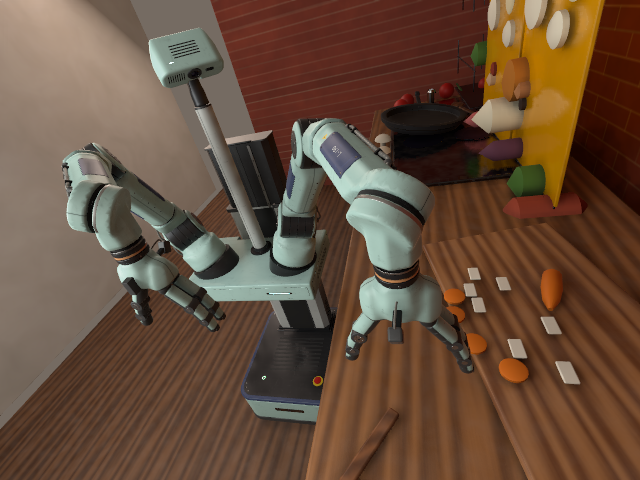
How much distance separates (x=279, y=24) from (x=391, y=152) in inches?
79.54

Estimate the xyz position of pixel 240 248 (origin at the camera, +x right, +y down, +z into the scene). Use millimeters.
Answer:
(-331, 35, 1311)

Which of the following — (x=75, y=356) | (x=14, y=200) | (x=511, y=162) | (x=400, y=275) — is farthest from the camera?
(x=75, y=356)

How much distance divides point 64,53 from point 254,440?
10.496ft

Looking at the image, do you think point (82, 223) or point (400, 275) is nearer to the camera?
point (400, 275)

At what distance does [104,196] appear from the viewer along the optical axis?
499 millimetres

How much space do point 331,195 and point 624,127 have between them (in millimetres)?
2486

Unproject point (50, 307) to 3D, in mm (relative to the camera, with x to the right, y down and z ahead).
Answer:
(-1986, 497, 2317)

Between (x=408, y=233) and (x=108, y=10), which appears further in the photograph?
(x=108, y=10)

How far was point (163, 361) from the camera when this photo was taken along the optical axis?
6.777 ft

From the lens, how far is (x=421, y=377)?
67.4 centimetres

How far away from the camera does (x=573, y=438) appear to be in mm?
517

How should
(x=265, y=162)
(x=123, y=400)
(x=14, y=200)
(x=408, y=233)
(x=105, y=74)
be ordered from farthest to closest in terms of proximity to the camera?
(x=105, y=74) > (x=14, y=200) > (x=123, y=400) > (x=265, y=162) > (x=408, y=233)

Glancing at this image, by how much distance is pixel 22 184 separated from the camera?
7.225 feet

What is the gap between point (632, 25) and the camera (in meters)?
1.13

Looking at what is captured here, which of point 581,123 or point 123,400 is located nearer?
point 581,123

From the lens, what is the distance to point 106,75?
2.89 metres

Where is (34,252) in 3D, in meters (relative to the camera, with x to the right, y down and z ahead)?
(-2.037, 0.089, 2.243)

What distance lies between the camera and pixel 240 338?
2078 millimetres

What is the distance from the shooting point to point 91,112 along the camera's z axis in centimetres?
272.6

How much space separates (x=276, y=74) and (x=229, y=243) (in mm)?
2371

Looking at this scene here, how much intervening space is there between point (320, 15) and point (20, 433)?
12.048 feet

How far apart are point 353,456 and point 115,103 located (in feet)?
11.57
